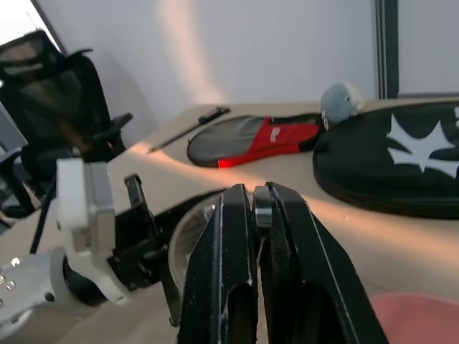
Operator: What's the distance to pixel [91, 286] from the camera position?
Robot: About 8.5 in.
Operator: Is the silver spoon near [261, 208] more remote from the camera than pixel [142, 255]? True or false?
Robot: False.
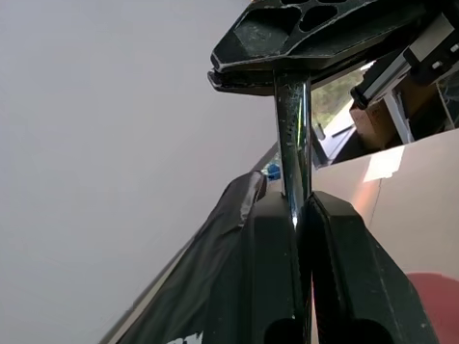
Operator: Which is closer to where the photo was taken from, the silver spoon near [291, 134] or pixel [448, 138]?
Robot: The silver spoon near [291, 134].
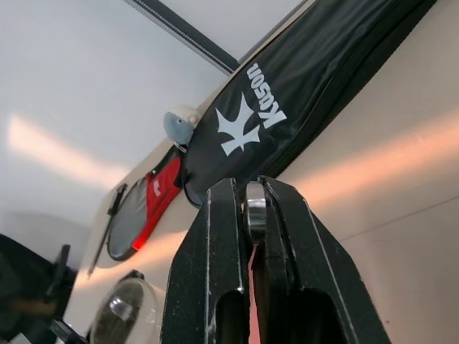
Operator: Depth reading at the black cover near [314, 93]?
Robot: About 12.8 in.
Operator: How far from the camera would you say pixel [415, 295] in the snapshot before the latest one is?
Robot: About 2.4 in.
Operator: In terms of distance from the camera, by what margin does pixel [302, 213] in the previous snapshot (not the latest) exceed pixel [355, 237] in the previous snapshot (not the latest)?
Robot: About 0.8 in.
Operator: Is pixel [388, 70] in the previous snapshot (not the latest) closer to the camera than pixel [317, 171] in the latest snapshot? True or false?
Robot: True.
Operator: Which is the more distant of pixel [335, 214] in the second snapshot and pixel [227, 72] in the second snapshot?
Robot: Pixel [227, 72] in the second snapshot.
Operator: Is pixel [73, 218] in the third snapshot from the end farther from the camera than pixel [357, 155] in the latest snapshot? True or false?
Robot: False.
